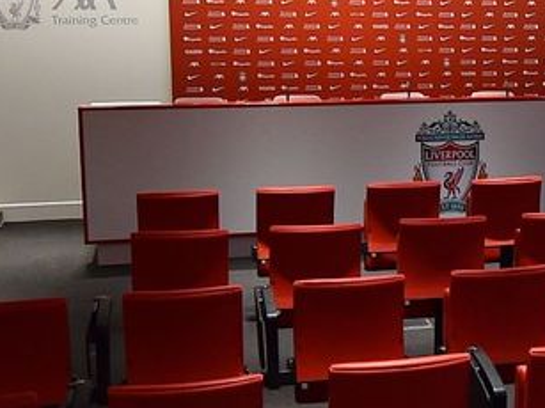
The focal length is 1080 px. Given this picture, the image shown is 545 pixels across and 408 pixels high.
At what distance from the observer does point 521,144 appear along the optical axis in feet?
29.9

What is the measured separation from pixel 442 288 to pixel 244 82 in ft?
18.8

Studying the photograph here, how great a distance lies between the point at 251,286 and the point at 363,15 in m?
4.33

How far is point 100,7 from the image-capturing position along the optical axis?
35.8 ft

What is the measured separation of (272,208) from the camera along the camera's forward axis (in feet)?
23.9

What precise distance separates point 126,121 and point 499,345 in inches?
179

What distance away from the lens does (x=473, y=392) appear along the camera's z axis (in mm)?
4177

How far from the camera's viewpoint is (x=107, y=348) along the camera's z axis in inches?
203

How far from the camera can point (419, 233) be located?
590 centimetres

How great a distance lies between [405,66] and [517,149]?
2.72 meters

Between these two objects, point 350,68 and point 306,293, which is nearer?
point 306,293

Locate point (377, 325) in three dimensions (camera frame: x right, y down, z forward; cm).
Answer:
(47, 54, 483)

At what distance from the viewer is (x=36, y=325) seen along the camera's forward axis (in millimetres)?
4496

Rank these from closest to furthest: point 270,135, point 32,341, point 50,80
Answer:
point 32,341, point 270,135, point 50,80

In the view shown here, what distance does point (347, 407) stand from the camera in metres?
3.64

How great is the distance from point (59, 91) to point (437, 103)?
13.2 feet

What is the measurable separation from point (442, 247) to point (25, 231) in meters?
5.68

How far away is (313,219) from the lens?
290 inches

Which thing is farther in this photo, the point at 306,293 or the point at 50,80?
the point at 50,80

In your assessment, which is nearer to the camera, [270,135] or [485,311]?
[485,311]

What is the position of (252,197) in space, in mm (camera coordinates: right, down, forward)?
(-155, -52, 8891)

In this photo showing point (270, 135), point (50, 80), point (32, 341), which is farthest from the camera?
point (50, 80)

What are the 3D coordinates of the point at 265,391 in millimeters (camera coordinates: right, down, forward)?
(-33, 964, 5642)
